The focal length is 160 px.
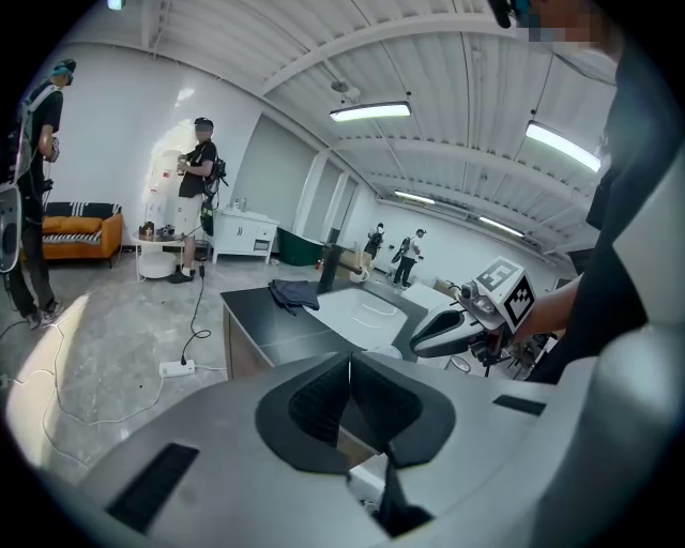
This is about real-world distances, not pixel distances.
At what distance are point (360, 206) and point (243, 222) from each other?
353.6 cm

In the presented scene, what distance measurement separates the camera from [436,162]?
2508mm

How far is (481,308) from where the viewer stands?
187 millimetres

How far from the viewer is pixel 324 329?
39.1 centimetres

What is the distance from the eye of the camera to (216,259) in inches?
82.33

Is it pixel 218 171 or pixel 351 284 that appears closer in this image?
pixel 351 284

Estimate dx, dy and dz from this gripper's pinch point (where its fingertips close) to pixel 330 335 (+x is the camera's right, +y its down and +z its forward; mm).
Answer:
(-43, 97, 264)

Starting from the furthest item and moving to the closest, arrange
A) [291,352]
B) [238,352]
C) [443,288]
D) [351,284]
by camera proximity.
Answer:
1. [443,288]
2. [351,284]
3. [238,352]
4. [291,352]

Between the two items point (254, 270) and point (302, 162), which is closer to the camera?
point (254, 270)

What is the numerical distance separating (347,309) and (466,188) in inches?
164.24

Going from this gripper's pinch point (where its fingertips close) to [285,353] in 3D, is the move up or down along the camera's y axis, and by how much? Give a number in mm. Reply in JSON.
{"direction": "down", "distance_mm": 97}

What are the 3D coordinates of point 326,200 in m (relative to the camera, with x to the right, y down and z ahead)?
(-0.474, -1.932, 4.065)

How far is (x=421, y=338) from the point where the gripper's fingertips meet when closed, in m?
0.153

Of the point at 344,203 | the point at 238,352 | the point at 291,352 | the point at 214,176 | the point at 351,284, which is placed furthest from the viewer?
the point at 344,203

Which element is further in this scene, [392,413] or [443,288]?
[443,288]

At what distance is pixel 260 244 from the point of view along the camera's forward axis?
2.618m

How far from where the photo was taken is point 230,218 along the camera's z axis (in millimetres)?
2037

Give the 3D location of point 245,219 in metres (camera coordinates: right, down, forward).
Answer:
(-1.548, -0.833, 2.227)

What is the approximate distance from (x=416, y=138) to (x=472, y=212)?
104.63 inches

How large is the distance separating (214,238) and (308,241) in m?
1.726

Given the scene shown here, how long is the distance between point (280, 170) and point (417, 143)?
2.611 metres

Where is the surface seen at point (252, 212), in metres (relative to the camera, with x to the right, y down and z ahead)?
(-1.710, -1.123, 2.640)

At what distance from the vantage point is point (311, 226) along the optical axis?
405.2 cm

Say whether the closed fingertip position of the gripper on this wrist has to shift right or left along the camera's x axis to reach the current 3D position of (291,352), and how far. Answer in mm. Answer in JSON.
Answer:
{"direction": "left", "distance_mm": 109}

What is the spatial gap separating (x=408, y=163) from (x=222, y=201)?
12.071ft

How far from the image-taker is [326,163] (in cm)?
350.8

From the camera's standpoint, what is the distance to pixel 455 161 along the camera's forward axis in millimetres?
2185
